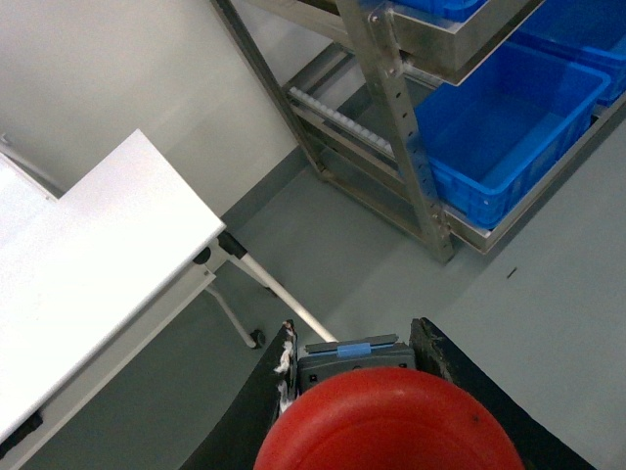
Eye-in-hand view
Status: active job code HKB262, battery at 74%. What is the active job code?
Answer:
The active job code is HKB262.
Depth reading at the surface at [430, 174]? [inches] Number only.
Answer:
35.7
From the camera, how far is the surface at [42, 228]? [inches] Number only.
Answer:
33.3
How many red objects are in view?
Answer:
Just one.
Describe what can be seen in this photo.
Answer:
A smooth, rounded red object is at the bottom of the view, close to the camera, between the dark fingers of a gripper. Behind it is a grey floor, with a white tabletop on the left and a shelving unit with blue bins at the upper right.
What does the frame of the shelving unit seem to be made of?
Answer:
The frame seems to be made of metal.
ok so the surface at [371, 44] and the point @ [386, 422], which one is further away from the camera in this shot
Answer:
surface at [371, 44]
